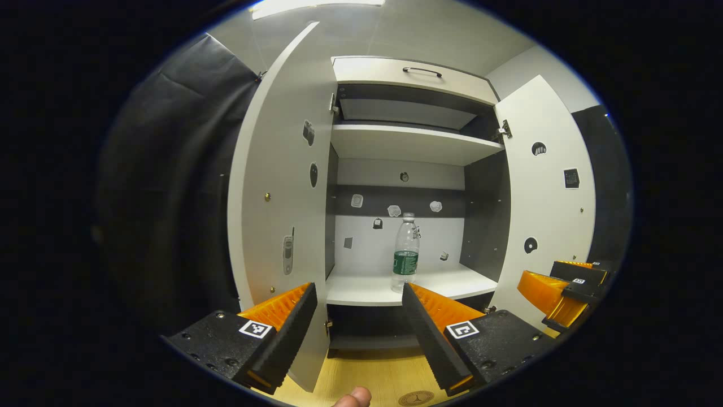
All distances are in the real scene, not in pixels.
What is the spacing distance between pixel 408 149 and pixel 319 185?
34.0 centimetres

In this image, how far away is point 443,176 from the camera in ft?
2.129

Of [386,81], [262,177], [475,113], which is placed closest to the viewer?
[262,177]

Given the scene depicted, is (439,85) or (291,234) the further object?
(439,85)

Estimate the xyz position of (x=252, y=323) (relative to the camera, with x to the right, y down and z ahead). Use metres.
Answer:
(-0.061, 0.075, 0.067)

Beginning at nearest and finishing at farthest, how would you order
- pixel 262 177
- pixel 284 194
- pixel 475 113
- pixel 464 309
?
pixel 464 309
pixel 262 177
pixel 284 194
pixel 475 113

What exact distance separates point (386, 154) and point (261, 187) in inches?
20.28

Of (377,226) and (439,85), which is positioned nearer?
(439,85)

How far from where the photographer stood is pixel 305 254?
0.792 feet

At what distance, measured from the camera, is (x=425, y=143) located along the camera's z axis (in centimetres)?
45.5

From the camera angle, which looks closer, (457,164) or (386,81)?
(386,81)

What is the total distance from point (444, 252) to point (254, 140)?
729 mm

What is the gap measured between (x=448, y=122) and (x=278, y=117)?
0.677 meters

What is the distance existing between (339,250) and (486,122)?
737 mm

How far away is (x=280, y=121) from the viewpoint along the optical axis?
5.69 inches

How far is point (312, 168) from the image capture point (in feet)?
0.863

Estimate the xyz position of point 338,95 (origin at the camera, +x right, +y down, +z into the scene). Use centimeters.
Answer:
(-6.6, -38.2, 44.8)

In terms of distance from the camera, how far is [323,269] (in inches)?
13.46

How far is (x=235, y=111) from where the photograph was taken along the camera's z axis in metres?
0.522

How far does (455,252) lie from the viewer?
645 millimetres

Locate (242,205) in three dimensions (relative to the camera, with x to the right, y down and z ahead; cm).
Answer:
(-8.1, -0.1, 10.4)

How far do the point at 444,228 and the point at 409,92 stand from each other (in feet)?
1.831

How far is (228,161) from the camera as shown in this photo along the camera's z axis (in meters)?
0.546
